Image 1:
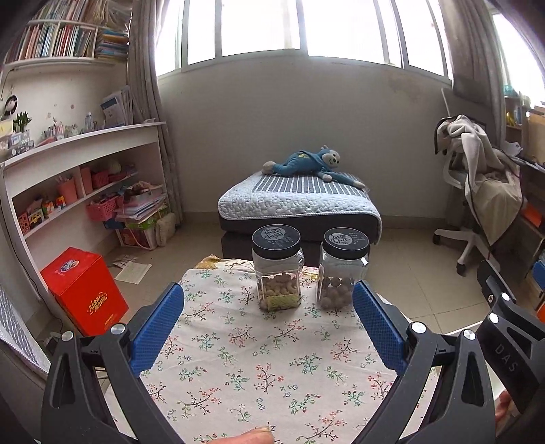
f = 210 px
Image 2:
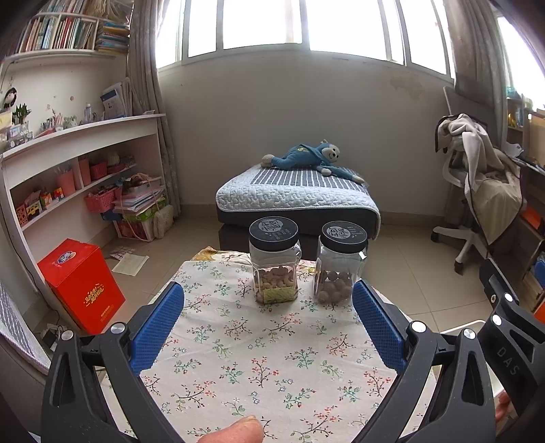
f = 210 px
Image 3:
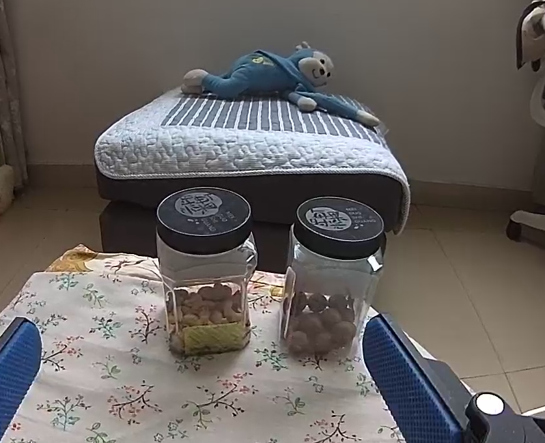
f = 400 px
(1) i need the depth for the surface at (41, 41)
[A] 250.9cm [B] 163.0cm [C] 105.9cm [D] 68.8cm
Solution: C
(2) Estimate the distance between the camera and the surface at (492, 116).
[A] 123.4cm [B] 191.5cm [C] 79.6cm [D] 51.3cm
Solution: A
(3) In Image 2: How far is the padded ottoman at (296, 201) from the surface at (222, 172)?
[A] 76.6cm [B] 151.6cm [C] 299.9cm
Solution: A
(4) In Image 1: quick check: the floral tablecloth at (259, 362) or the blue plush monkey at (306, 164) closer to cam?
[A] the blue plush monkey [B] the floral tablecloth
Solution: B
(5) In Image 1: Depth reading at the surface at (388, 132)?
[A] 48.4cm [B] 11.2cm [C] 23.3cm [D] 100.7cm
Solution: D
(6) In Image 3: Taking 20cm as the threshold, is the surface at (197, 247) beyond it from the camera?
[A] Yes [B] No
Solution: A
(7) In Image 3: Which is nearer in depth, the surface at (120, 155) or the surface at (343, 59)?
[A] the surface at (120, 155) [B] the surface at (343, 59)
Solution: A
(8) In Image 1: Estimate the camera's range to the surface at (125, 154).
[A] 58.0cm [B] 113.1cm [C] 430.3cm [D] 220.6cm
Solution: B
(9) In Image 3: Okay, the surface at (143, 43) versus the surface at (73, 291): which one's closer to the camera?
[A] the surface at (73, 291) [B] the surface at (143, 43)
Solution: A
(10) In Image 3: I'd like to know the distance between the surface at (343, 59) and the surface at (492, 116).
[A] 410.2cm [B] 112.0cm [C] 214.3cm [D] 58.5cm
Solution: D
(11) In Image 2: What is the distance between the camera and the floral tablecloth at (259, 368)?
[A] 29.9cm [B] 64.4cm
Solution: A
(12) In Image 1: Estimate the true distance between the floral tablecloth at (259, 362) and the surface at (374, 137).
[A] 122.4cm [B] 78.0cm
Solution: A
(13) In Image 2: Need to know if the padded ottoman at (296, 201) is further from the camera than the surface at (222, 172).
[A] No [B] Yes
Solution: A
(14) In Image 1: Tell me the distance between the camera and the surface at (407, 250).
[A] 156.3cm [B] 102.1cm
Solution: B
